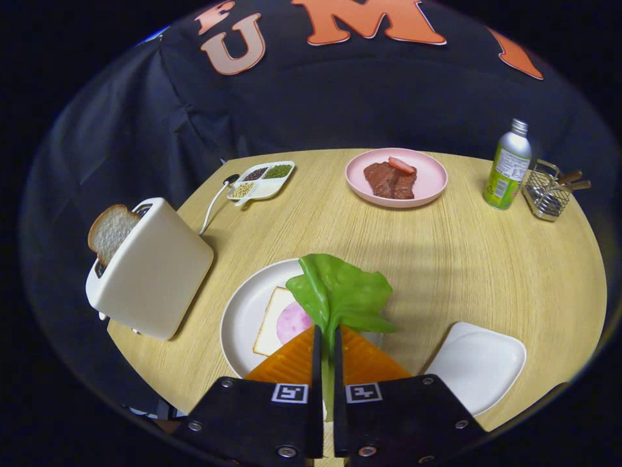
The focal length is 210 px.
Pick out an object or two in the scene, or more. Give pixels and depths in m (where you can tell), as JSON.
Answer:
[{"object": "wooden counter", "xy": [459, 259], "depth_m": 0.247}, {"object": "cream toaster", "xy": [157, 269], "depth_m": 0.248}, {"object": "wire basket", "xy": [548, 192]}, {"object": "leafy greens", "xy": [339, 292], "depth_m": 0.160}, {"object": "bottle", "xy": [508, 165]}, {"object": "white tray", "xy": [478, 363], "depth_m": 0.133}]

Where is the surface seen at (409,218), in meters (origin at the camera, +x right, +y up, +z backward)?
(0.162, 0.029, -0.325)

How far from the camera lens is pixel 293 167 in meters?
0.56

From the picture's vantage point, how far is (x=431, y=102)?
386 millimetres

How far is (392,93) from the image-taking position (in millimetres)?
418

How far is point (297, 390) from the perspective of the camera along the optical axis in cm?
5.9

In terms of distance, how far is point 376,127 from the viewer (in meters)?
0.54

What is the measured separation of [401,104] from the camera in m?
0.44

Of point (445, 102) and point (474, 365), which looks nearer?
point (474, 365)

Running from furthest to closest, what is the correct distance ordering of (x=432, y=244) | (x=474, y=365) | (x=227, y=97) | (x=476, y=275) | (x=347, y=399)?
1. (x=227, y=97)
2. (x=432, y=244)
3. (x=476, y=275)
4. (x=474, y=365)
5. (x=347, y=399)

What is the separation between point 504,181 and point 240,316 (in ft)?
1.56

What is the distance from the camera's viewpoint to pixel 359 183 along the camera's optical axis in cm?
41.4

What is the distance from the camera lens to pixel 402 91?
40.2 centimetres

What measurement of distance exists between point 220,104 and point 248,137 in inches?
9.16

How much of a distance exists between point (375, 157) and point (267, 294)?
410 mm

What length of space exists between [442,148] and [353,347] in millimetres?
633

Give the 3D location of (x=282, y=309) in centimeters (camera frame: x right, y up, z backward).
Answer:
(-3.7, -10.6, -24.5)

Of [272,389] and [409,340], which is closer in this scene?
[272,389]
